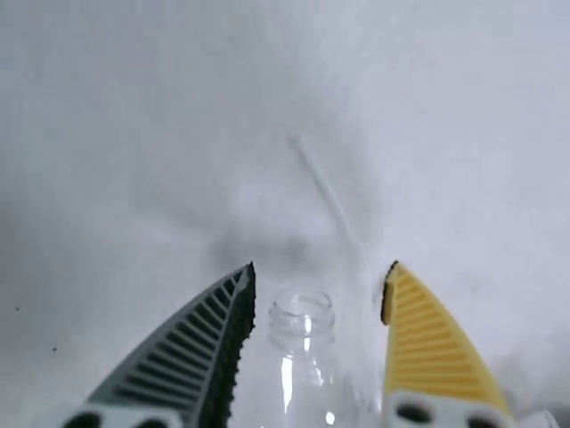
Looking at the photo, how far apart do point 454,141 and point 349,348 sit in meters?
0.075

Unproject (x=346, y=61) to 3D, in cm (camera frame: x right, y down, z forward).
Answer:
(1.7, -4.3, 11.2)

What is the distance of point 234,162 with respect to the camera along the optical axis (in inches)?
4.58

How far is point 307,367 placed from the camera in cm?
13.8

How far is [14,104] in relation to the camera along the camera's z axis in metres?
0.106

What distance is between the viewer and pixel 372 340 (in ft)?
0.450

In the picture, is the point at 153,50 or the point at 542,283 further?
the point at 542,283

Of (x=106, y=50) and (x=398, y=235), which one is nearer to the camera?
(x=106, y=50)

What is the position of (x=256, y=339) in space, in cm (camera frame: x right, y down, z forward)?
(-1.0, 4.1, 13.3)

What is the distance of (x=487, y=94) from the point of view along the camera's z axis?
0.119 meters

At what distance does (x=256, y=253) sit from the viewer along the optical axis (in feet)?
0.408

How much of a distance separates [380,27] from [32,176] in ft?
0.343

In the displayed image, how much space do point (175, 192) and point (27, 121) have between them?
0.138 ft

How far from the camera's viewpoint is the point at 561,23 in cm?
11.6

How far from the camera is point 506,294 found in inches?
5.40

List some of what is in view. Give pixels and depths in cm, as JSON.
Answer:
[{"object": "thin white dip tube", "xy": [325, 192], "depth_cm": 12.1}]

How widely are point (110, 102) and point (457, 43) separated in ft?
0.320
